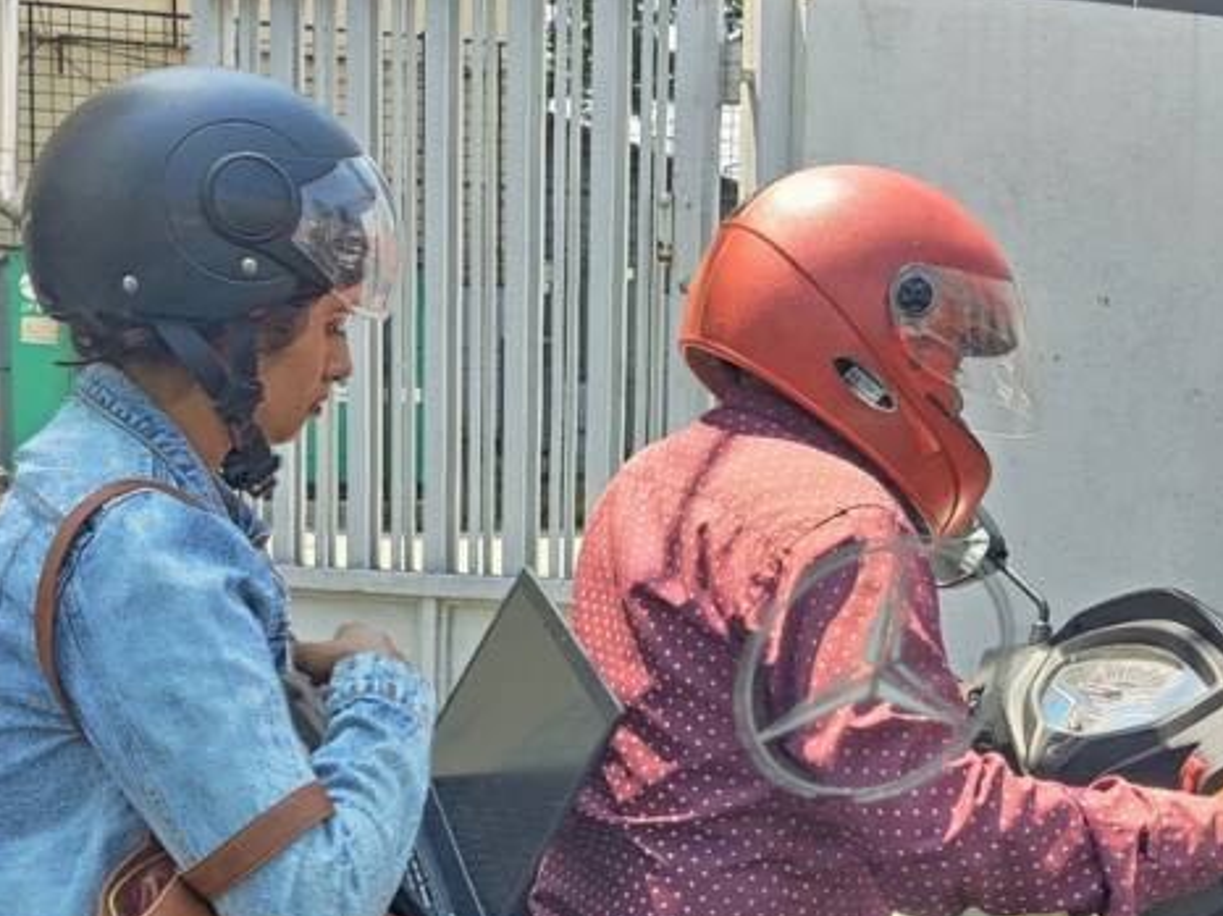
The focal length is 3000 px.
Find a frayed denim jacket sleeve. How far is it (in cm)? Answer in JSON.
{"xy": [237, 730], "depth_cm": 222.3}
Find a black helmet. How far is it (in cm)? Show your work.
Location: (208, 227)
Opposite edges: (35, 169), (392, 284)
Span in pixels = sqrt((392 - 35)**2 + (284 - 169)**2) = 375 px
True span ~ 30.5 cm
Depth = focal length * true span / span in pixels = 3000 * 30.5 / 375 = 244.0 cm
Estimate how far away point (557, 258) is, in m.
3.211
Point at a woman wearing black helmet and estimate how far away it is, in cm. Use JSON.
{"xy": [208, 741], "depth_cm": 221.5}
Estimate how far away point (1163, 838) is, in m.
2.556
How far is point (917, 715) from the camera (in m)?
2.397
